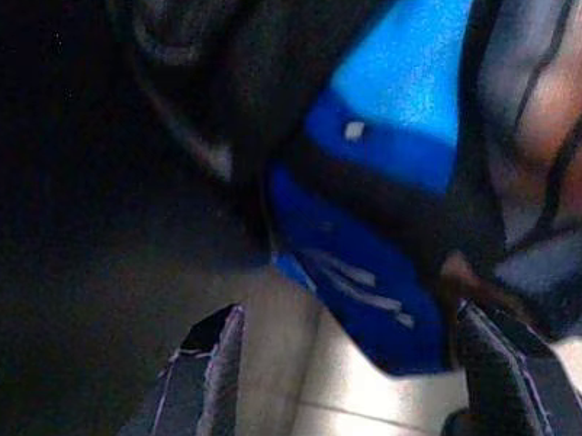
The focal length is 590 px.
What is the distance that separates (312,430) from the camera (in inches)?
25.10

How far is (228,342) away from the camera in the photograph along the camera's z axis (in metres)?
0.098

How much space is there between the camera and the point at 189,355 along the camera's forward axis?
0.090 meters

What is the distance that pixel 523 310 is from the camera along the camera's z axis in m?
0.160

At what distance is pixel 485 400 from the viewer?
0.094 meters

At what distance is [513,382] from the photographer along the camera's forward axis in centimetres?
8.4

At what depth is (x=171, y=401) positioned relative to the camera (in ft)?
0.263

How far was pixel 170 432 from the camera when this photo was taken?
7.5cm

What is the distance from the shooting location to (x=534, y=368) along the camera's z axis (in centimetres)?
8.5
